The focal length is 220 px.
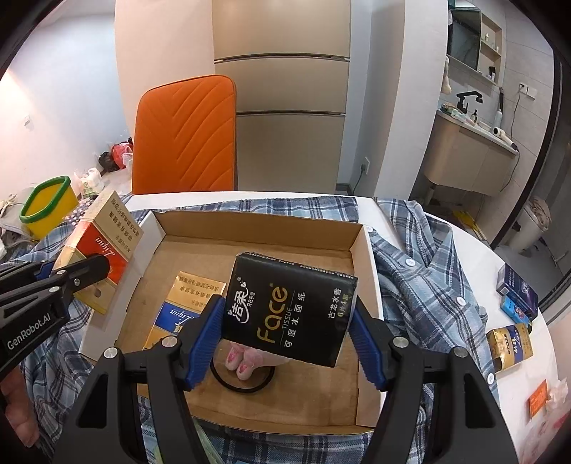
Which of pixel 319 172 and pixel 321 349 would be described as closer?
pixel 321 349

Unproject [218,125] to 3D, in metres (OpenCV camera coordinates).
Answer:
(-0.140, -0.243, 0.401)

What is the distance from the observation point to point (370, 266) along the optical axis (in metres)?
0.173

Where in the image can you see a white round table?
(474, 246)

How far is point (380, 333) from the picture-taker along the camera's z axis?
0.078 metres

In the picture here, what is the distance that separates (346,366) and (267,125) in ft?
2.852

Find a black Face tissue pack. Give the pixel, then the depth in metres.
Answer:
(289, 307), 0.099 metres

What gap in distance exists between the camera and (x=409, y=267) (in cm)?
21.1

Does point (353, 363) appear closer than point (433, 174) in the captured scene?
Yes

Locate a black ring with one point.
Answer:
[242,384]

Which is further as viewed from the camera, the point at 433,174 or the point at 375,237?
the point at 433,174

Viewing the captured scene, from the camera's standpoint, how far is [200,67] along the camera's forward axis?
3.119 ft

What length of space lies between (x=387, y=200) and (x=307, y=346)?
279mm

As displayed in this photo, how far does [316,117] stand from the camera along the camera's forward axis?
770 mm

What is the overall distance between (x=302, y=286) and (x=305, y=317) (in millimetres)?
15

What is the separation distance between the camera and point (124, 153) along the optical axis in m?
1.819

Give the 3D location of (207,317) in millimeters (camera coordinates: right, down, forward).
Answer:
(-34, 34, 87)

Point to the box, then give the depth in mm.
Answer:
[249, 223], 221 mm

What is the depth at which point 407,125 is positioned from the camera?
81.0cm

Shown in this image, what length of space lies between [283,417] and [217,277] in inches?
5.64

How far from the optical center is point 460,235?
26.5 centimetres
